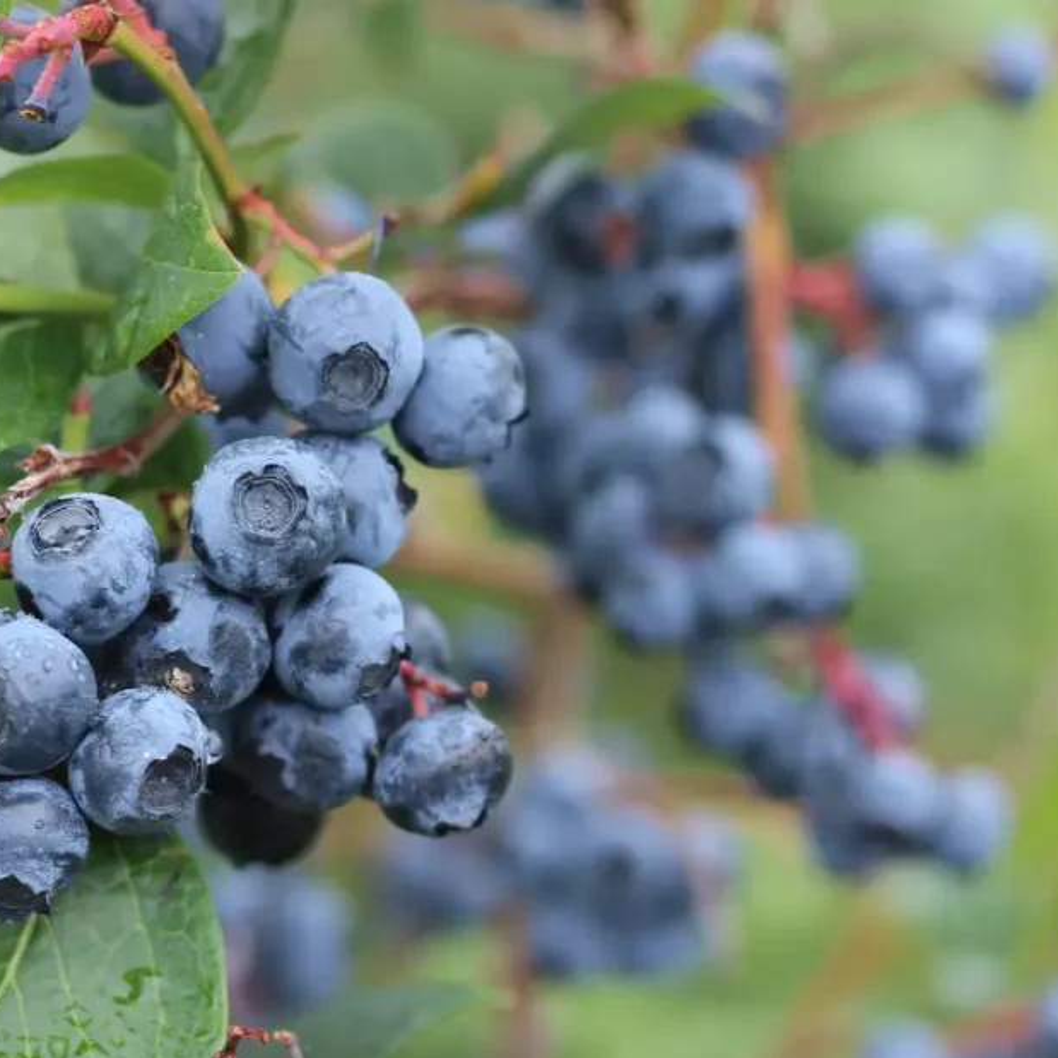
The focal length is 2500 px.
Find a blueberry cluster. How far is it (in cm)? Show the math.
Position in the image: (580, 872)
Opposite edges: (383, 865), (737, 879)
Size in pixels = sqrt((737 - 383)**2 + (879 - 865)**2) = 354 px
Real size ~ 5.4 cm
Distance = focal length * real size / size in pixels = 2500 * 5.4 / 354 = 38.1 cm
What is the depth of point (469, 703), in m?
0.230
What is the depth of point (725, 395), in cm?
32.6
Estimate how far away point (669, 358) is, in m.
0.326
